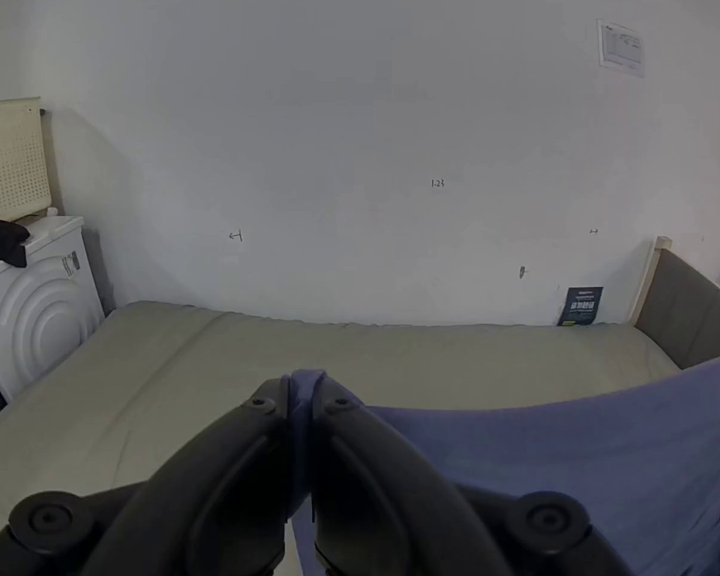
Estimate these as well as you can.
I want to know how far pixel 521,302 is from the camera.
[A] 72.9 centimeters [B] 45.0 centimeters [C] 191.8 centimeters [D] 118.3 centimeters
D
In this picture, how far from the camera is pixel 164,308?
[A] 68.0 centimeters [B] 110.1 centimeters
B
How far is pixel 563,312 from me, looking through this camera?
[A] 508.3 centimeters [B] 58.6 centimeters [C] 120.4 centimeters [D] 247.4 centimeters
C
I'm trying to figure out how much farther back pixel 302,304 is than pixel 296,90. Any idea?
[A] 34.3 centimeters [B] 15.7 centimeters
A
